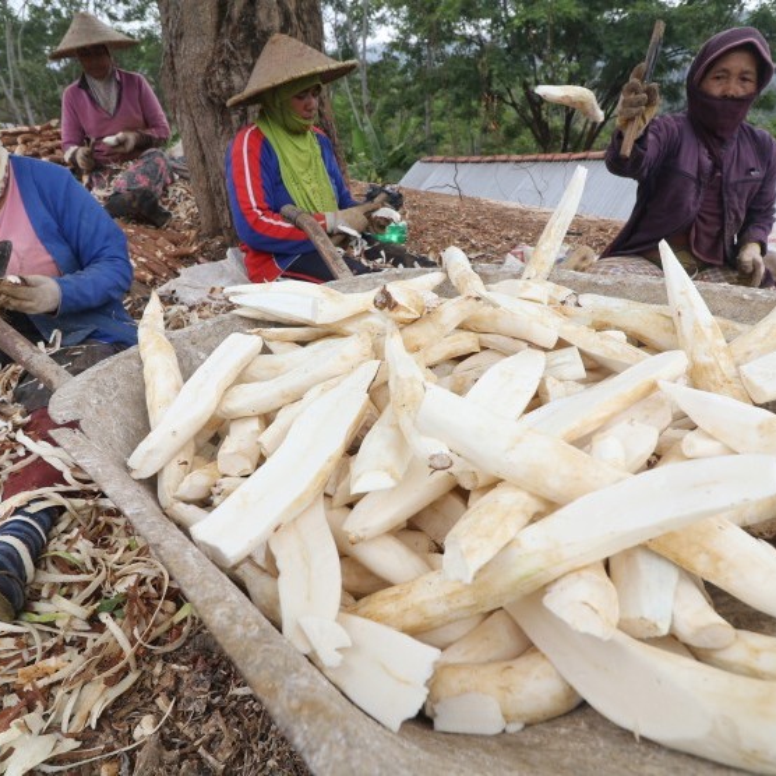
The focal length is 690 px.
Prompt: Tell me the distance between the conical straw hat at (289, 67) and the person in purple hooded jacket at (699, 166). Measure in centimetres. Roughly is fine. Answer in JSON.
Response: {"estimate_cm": 135}

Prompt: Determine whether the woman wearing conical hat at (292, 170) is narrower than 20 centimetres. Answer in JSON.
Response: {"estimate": false}

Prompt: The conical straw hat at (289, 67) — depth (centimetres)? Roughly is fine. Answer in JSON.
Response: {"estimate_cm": 222}

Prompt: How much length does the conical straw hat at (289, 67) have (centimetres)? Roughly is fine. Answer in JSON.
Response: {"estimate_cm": 43}

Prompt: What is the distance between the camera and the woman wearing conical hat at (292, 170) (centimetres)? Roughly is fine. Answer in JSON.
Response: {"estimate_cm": 240}

